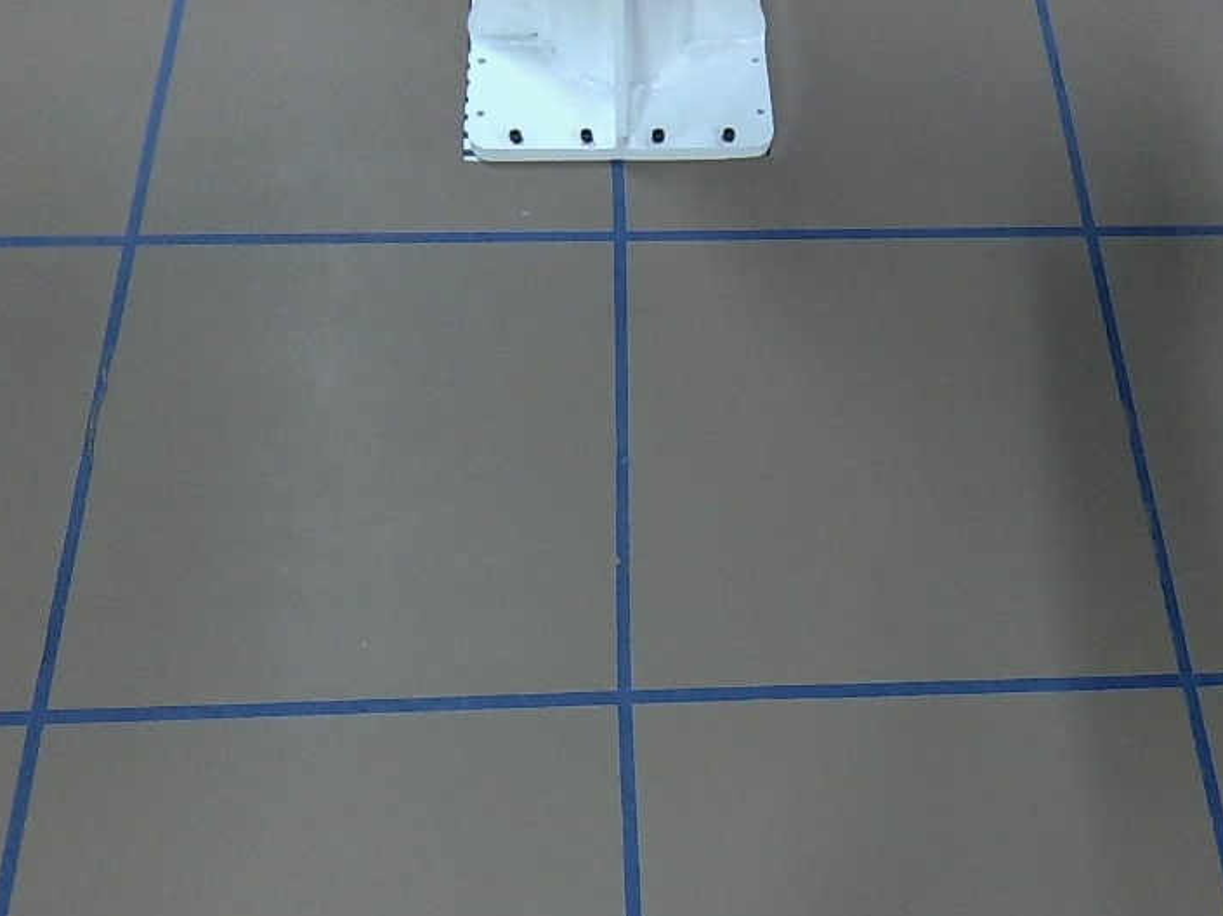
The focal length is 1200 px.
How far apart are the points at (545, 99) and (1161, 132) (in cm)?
54.8
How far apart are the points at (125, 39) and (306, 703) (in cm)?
65.6
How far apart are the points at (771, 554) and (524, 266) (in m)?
0.320
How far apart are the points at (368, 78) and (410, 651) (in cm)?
54.2
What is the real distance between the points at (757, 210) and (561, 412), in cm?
25.3
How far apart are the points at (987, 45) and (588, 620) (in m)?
0.677
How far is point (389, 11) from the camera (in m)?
1.087
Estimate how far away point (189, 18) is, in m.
1.072
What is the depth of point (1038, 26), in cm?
112.2
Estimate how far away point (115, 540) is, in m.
0.861
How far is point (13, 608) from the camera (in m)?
0.842
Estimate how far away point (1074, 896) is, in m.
0.791
